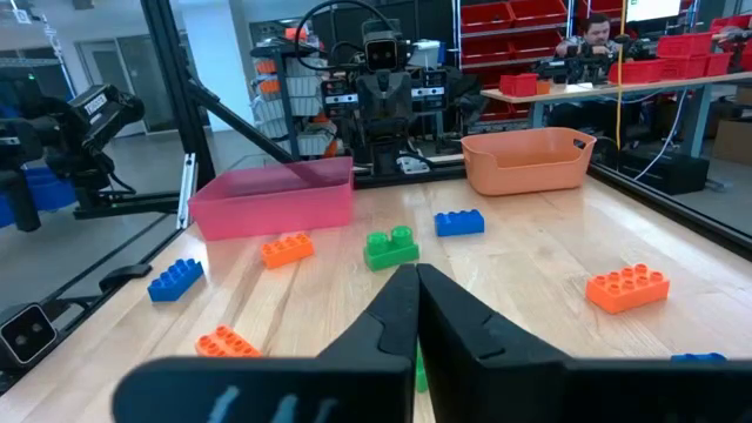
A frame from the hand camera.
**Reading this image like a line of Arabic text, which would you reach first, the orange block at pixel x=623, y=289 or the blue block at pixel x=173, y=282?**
the orange block

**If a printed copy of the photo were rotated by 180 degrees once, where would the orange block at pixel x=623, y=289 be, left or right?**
left

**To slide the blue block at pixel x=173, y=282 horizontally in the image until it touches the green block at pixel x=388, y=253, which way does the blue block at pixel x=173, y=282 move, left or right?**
right

